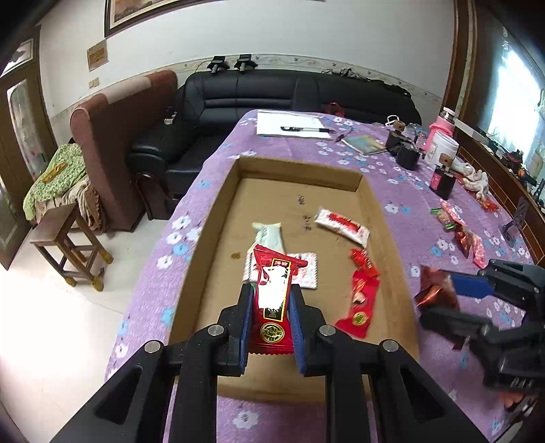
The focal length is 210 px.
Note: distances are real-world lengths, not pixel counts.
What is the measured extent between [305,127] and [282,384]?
1.853 ft

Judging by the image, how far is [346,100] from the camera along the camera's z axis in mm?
1186

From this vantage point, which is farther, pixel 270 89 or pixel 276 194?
pixel 270 89

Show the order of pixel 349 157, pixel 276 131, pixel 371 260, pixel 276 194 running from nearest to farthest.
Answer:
pixel 371 260
pixel 276 194
pixel 349 157
pixel 276 131

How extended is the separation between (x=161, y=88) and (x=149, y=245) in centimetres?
113.0

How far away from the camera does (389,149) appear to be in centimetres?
45.6

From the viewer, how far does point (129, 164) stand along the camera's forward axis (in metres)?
1.020

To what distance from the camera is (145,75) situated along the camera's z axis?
94.5cm

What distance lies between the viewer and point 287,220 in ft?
0.889

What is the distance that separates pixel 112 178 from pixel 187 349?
1283mm

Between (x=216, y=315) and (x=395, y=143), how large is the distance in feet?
1.824

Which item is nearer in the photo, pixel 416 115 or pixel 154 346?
pixel 154 346

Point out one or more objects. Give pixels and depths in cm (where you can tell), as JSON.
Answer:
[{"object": "white canister", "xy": [442, 150]}, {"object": "bright red snack packet", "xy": [274, 300], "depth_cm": 11.1}, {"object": "purple flowered tablecloth", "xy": [402, 190], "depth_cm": 34.3}, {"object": "cardboard tray", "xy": [374, 201], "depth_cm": 26.5}]

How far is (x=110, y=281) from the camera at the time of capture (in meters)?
0.985

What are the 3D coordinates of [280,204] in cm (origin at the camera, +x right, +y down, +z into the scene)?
(1.6, -4.3, 29.2)

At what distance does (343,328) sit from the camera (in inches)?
6.78

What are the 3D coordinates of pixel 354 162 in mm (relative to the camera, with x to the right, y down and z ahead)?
(181, -155, 402)

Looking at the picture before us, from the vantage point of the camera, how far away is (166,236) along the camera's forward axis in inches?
9.46
